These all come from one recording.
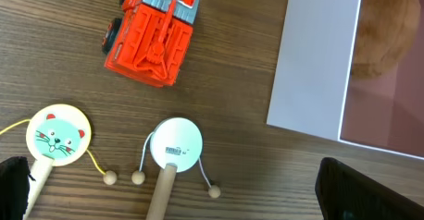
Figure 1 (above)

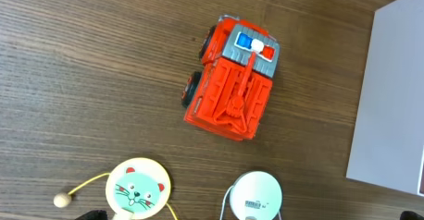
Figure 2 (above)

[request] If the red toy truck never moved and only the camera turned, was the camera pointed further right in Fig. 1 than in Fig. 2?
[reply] Yes.
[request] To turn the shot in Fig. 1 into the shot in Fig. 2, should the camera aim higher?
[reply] Yes.
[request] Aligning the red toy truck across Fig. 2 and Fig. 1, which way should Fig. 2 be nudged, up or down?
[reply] Up.
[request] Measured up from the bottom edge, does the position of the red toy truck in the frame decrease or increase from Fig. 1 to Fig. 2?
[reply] Decrease.
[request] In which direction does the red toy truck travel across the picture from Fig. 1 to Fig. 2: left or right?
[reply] Right.
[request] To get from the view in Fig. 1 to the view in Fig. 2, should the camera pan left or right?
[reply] Left.
